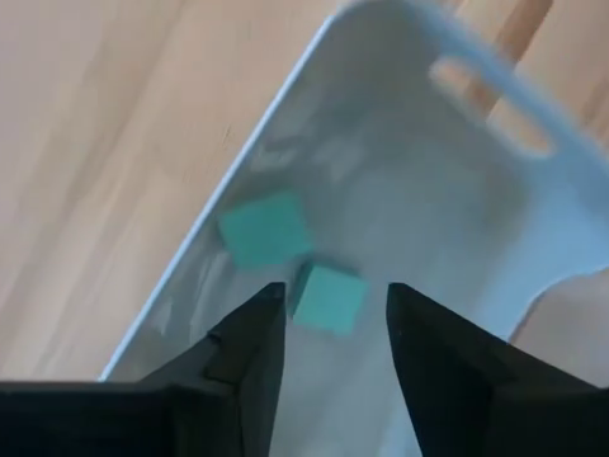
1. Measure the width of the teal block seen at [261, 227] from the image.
3.6 cm or so.
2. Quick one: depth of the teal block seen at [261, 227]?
About 18.4 cm.
